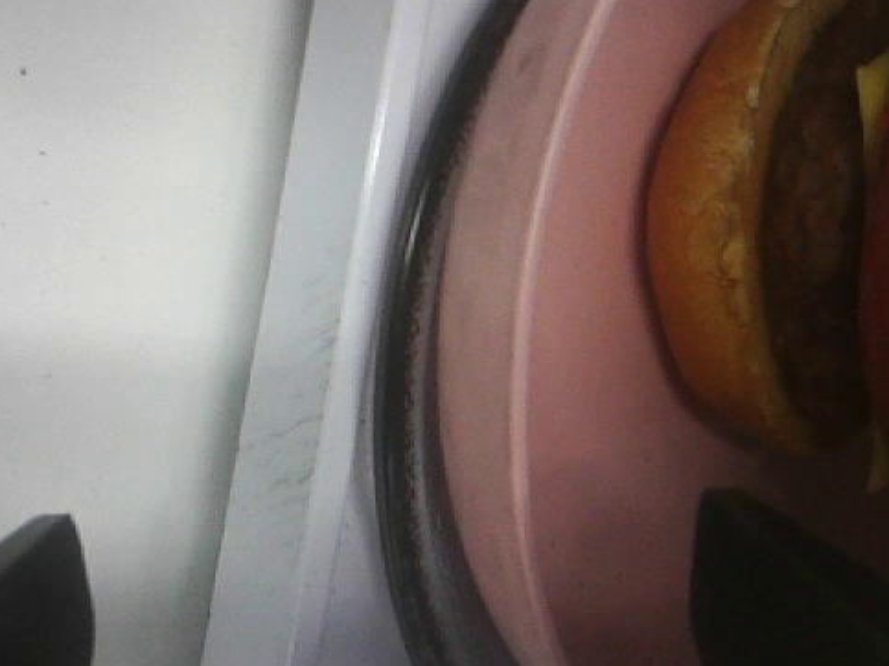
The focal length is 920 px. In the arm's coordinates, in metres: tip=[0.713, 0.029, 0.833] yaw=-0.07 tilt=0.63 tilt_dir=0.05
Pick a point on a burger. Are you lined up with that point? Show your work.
Burger: pixel (773, 289)
Spot straight below the gripper: (123, 382)
Gap right in the image ≈ 0.101 m
Gap up in the image ≈ 0.022 m
Image right, in the arm's axes = (cos(yaw), sin(yaw)) = (cos(-0.07), sin(-0.07)) = (0.998, -0.070)
Image up, in the arm's axes = (-sin(yaw), cos(yaw)) = (0.070, 0.998)
Move = gap right × image right + gap up × image up = 0.101 × (0.998, -0.070) + 0.022 × (0.070, 0.998) = (0.102, 0.015) m
New position = tip + move = (0.713, 0.029) + (0.102, 0.015) = (0.815, 0.044) m
Distance to move = √(0.102² + 0.015²) = 0.103 m
Lined up (within 0.02 m)? 0.103 ≥ 0.02, so no
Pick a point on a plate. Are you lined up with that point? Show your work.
Plate: pixel (560, 471)
Spot straight below the gripper: (123, 382)
Gap right in the image ≈ 0.076 m
Gap up in the image ≈ -0.021 m
Image right, in the arm's axes = (cos(yaw), sin(yaw)) = (cos(-0.07), sin(-0.07)) = (0.998, -0.070)
Image up, in the arm's axes = (-sin(yaw), cos(yaw)) = (0.070, 0.998)
Move = gap right × image right + gap up × image up = 0.076 × (0.998, -0.070) + (-0.021) × (0.070, 0.998) = (0.074, -0.026) m
New position = tip + move = (0.713, 0.029) + (0.074, -0.026) = (0.787, 0.003) m
Distance to move = √(0.074² + (-0.026)²) = 0.078 m
Lined up (within 0.02 m)? 0.078 ≥ 0.02, so no
